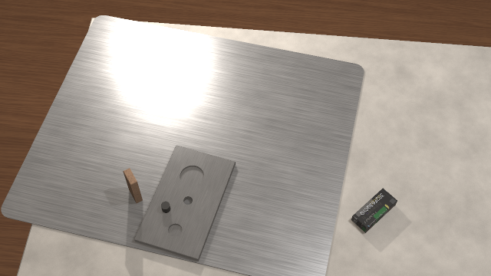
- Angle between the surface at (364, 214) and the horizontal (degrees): 0
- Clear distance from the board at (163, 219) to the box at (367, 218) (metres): 0.179
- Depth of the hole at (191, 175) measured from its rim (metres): 0.004
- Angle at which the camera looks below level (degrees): 58
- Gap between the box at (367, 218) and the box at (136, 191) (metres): 0.290
